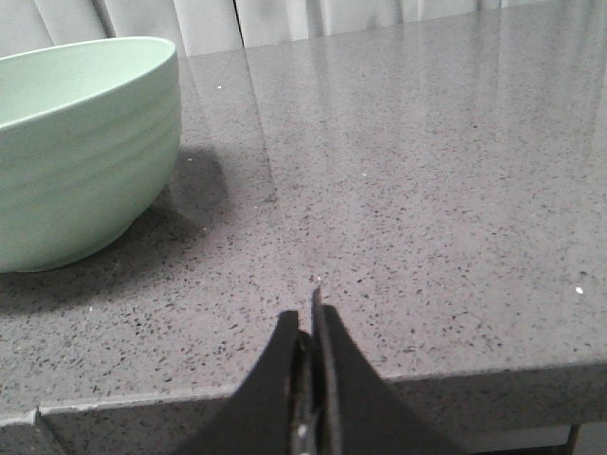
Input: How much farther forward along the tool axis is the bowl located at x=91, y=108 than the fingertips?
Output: About 107 millimetres, forward only.
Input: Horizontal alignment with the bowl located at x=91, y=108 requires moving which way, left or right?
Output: Left!
